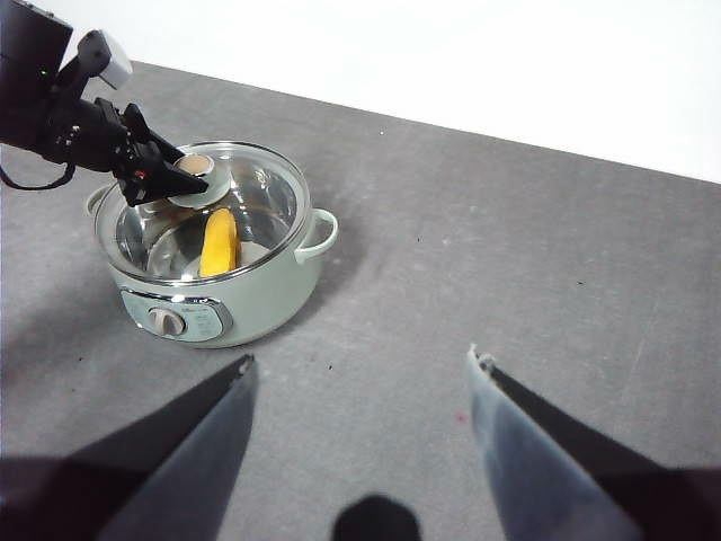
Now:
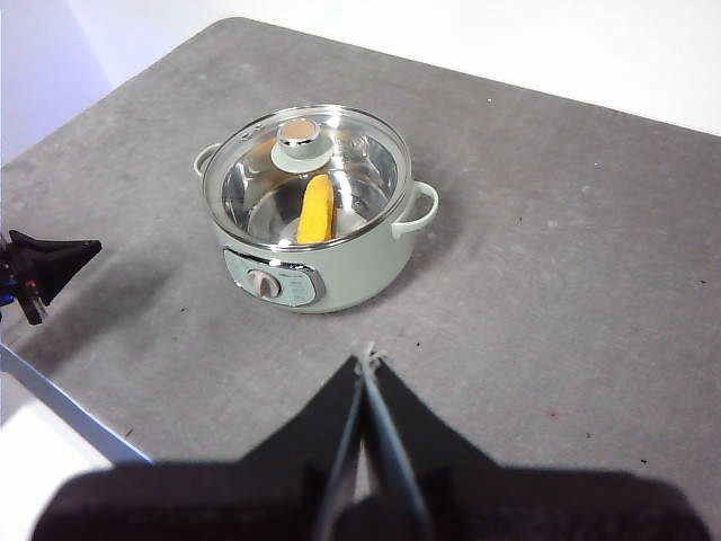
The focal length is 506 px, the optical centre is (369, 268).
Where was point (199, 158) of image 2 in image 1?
[90, 201]
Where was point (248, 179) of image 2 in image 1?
[145, 219]
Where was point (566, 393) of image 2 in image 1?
[471, 397]
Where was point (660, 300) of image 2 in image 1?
[545, 302]
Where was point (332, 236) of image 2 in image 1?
[236, 267]
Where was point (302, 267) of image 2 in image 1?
[206, 300]
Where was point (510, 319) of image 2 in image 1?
[416, 333]
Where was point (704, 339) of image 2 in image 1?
[585, 334]
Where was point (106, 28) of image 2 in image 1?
out of view
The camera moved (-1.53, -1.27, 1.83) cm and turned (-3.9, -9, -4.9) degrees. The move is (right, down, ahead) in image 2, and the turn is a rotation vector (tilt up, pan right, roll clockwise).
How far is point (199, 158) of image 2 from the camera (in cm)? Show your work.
Same point in image 1: (90, 201)
Lens distortion: small
With the camera's turn undone = (90, 201) rotated by (3.9, 9, 4.9) degrees = (191, 152)
Disparity in x = 191 − 199 = -8 px, too small to triangulate
Depth by eye ≈ 61.0 cm
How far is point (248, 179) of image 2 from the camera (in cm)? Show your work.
Same point in image 1: (145, 219)
Lens distortion: small
With the camera's turn undone = (145, 219) rotated by (3.9, 9, 4.9) degrees = (239, 173)
Disparity in x = 239 − 248 = -9 px, too small to triangulate
Depth by eye ≈ 62.7 cm
